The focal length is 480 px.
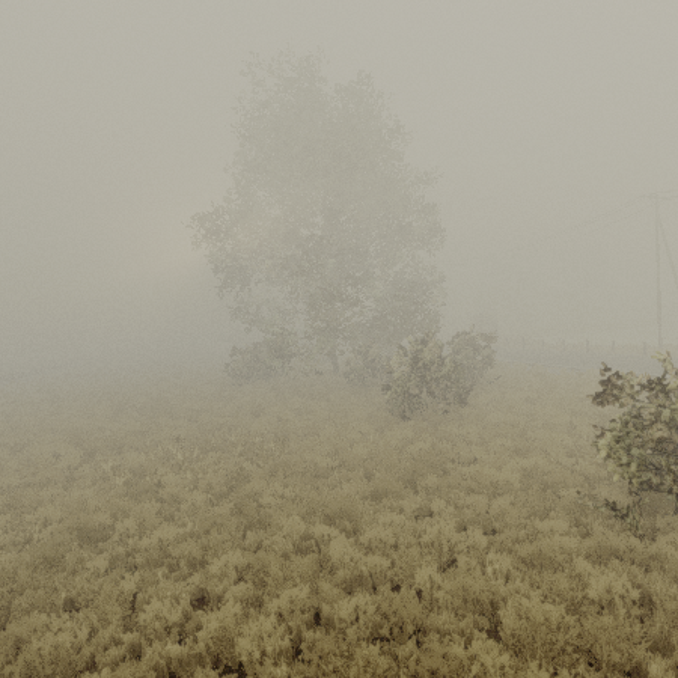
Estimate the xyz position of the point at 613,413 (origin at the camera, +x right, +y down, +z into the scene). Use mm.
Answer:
(9098, 2433, 15306)

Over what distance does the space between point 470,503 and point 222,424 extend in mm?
11384

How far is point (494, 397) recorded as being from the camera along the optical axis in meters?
21.1

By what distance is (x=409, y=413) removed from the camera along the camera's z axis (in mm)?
18453

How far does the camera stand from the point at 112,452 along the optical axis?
17092mm

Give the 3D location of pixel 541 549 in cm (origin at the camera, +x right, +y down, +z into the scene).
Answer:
(306, 312, 718)

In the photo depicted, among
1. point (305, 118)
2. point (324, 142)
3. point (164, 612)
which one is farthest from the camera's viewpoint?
point (305, 118)

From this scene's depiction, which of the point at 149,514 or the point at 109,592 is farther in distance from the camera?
the point at 149,514

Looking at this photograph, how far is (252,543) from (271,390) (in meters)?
17.7

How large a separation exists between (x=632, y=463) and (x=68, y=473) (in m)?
14.1

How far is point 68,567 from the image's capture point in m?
8.68

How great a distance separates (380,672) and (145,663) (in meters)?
2.65

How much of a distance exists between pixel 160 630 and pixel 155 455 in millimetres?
8657

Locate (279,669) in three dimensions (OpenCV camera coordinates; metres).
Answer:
(-0.59, 3.43, 5.35)

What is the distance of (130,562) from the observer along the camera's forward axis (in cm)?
925

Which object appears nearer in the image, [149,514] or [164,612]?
[164,612]

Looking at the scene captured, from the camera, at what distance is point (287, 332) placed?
2787cm

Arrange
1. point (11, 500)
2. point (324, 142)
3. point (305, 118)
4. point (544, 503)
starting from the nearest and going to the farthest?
point (544, 503)
point (11, 500)
point (324, 142)
point (305, 118)

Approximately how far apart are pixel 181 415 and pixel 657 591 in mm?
19643

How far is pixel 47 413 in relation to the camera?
84.1ft

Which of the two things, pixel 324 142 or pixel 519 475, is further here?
pixel 324 142

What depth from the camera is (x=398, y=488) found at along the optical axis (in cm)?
1045
